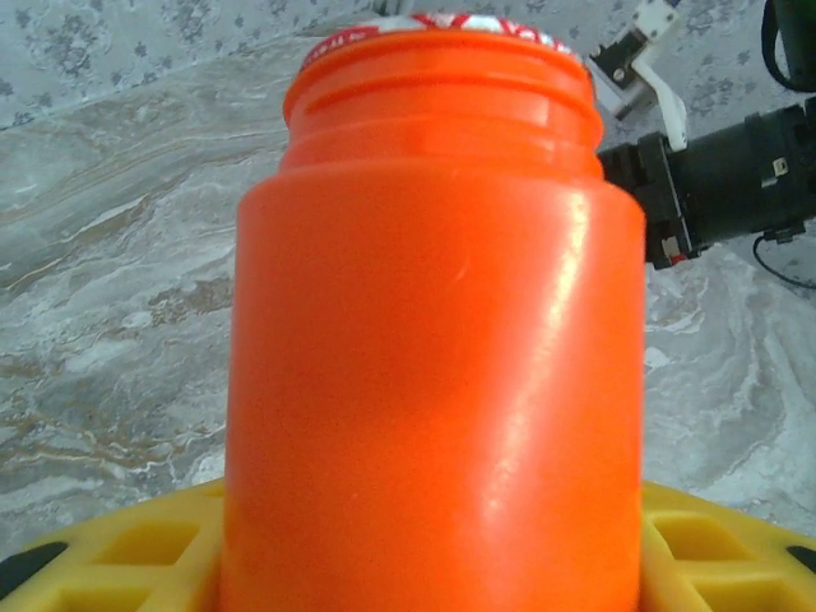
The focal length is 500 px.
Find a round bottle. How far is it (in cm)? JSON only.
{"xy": [434, 357], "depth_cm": 4.7}
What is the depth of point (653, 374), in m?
0.42
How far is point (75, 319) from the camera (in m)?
0.31
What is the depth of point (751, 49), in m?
0.51
